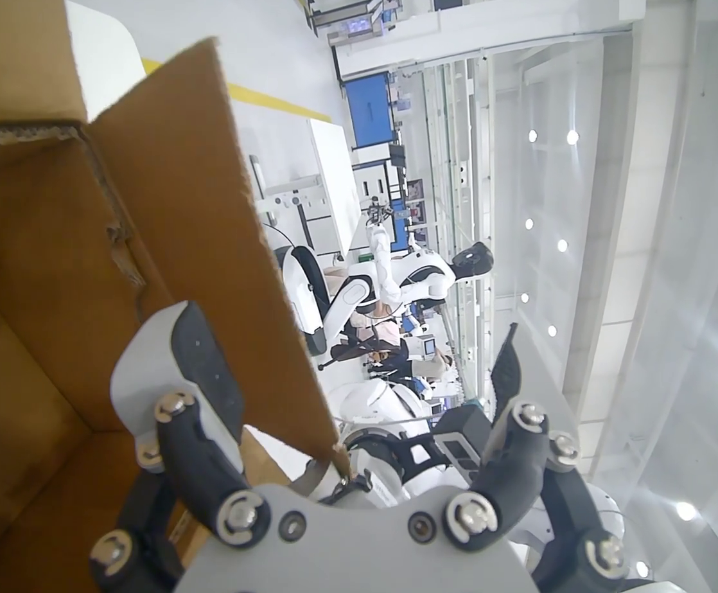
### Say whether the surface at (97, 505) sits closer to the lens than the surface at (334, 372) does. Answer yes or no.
yes

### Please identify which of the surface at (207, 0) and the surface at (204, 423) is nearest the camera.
surface at (204, 423)

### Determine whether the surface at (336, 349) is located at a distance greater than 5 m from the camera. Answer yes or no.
no

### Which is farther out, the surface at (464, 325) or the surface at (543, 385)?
surface at (464, 325)

